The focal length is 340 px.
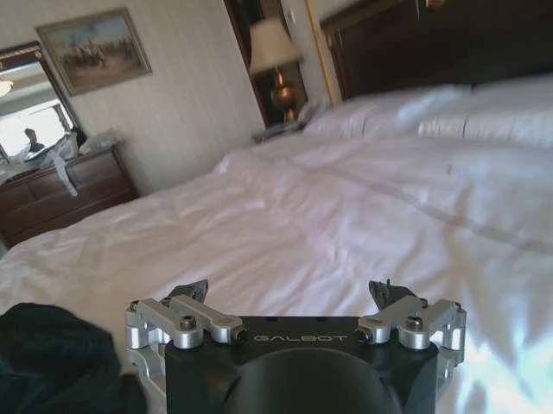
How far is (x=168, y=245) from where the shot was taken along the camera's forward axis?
3.325ft

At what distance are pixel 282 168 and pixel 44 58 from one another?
122.13 inches

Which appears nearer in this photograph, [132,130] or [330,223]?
[330,223]

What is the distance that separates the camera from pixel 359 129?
159.3 cm

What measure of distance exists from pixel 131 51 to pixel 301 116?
2039 mm

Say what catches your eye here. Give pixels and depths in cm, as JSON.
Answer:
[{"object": "clothes", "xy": [52, 354], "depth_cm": 45.1}]

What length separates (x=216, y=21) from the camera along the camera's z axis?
3557 millimetres

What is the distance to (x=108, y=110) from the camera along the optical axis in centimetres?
336.8

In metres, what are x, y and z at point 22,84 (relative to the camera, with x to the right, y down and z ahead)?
(-2.253, -1.129, 3.022)

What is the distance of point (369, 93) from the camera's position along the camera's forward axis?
205.3 cm

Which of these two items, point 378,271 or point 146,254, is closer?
point 378,271

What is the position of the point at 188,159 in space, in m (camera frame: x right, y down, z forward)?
(-0.935, -0.556, 3.777)

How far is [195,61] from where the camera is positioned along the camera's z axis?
3.572 metres

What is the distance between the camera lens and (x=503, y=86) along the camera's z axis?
1.194 m

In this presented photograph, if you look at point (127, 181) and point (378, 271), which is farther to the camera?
point (127, 181)

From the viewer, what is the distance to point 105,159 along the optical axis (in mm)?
3010

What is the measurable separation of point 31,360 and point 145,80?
137.69 inches

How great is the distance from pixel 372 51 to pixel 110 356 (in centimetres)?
192.9
